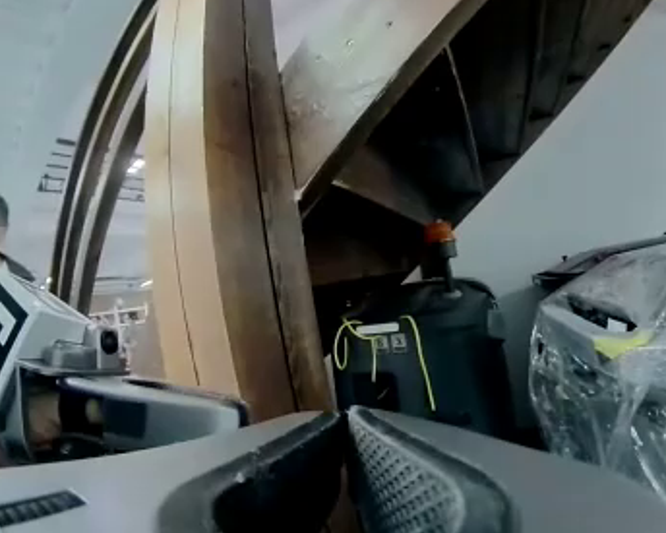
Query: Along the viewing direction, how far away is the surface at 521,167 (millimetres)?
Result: It's 1389 mm away.
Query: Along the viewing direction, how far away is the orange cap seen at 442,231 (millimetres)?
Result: It's 881 mm away.
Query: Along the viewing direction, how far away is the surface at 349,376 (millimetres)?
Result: It's 891 mm away.
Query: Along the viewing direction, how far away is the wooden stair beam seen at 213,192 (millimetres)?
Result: It's 307 mm away.
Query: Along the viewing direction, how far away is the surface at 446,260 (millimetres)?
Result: It's 896 mm away.
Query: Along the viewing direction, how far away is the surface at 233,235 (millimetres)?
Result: It's 322 mm away.
